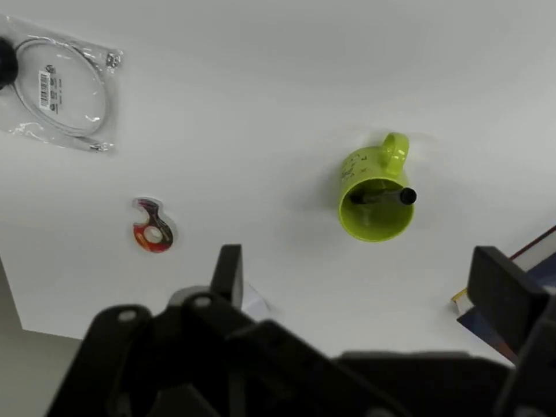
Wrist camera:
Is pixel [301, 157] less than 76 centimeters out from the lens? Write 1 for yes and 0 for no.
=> 1
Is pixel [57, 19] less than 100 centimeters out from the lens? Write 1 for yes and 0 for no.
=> 1
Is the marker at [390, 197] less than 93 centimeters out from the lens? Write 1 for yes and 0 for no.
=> 1
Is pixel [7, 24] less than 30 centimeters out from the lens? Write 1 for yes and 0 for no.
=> 0
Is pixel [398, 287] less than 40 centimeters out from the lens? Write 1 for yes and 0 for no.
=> 0
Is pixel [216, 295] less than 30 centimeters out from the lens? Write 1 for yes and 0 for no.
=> 1
